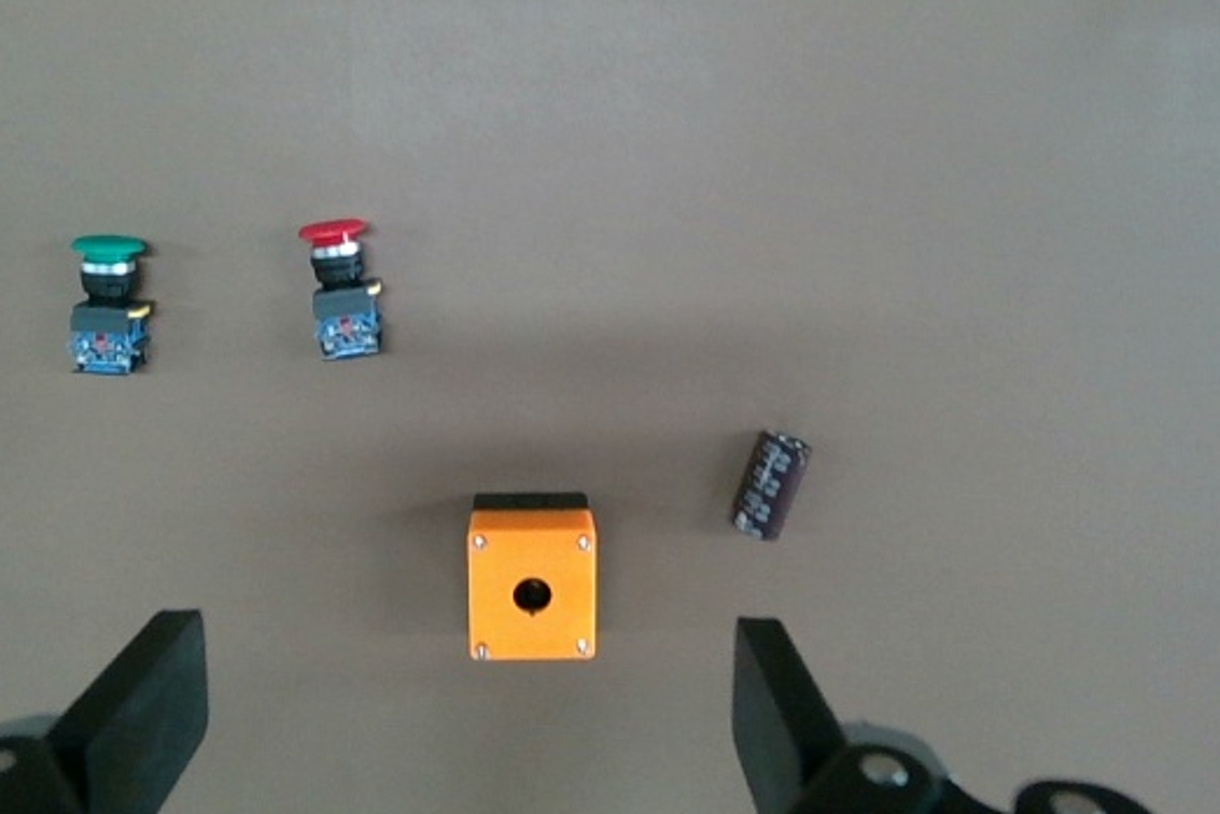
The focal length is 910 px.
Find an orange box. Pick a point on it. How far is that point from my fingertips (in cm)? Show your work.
Where the fingertips would meet: at (478, 640), depth ≈ 16.4 cm
Orange box: at (528, 542), depth ≈ 50.7 cm
Ahead = object depth − fingertip depth = 50.7 − 16.4 = 34.3 cm
Right of the fingertips ≈ 0.5 cm
Down from the fingertips ≈ 7.0 cm
Straight-line distance = √(ahead² + right² + down²) = √(34.3² + 0.5² + 7.0²) = 35.0 cm
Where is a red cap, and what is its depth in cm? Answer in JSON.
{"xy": [337, 232], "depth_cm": 50.7}
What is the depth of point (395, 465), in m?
0.562
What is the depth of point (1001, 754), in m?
0.602
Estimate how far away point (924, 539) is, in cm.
57.6
